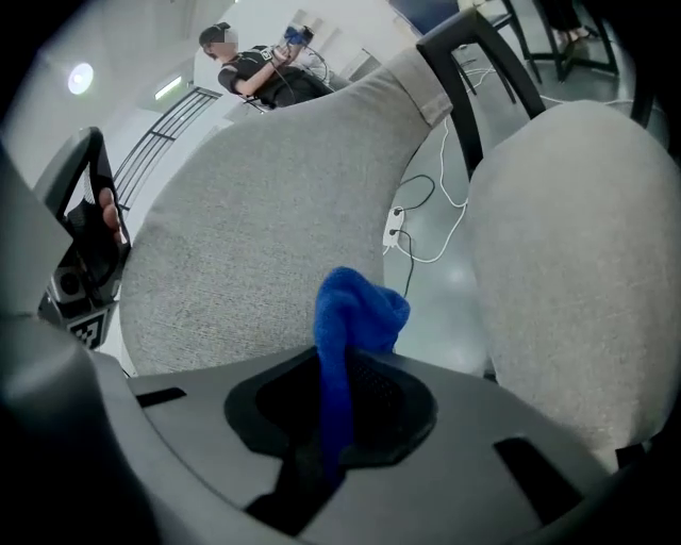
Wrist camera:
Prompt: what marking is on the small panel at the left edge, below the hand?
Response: black and white square marker pattern

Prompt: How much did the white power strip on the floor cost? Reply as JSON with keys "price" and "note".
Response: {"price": null, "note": "can't tell the cost from a photo"}

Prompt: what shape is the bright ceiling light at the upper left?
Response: round

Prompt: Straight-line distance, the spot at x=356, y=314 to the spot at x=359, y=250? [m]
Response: 0.094 metres

